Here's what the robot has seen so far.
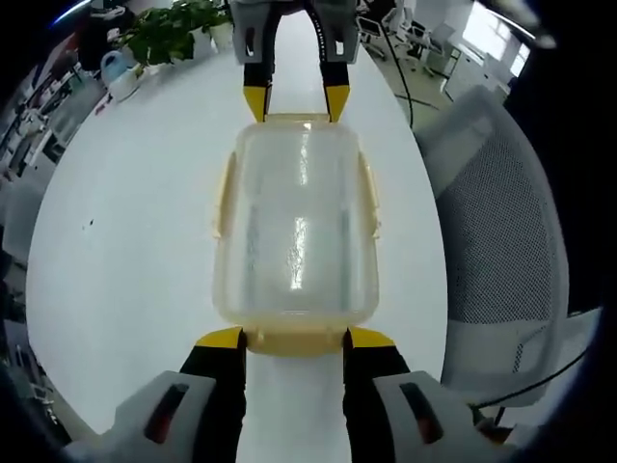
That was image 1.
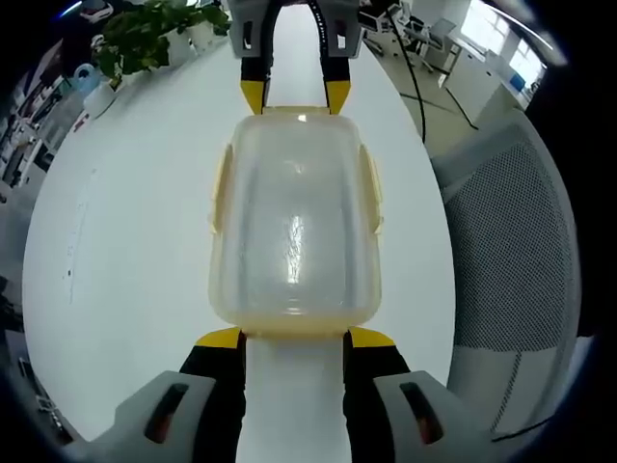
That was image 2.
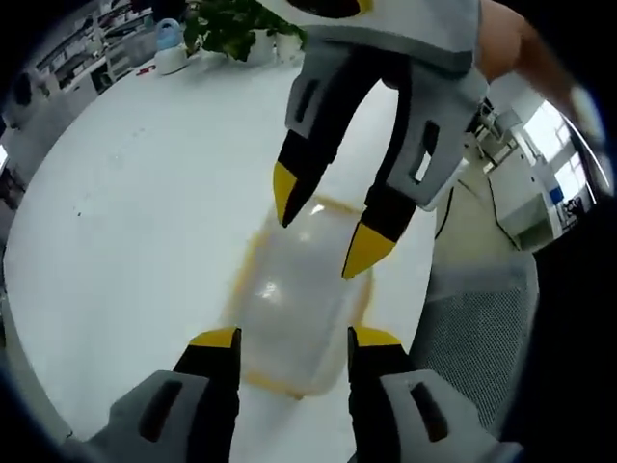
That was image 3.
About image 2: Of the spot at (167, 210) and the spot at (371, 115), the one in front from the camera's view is the spot at (167, 210).
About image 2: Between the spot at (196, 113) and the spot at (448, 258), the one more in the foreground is the spot at (448, 258).
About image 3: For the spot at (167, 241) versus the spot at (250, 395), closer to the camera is the spot at (250, 395).
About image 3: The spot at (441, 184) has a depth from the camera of 6.8 centimeters.
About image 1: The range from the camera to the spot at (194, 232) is 22.7 centimeters.
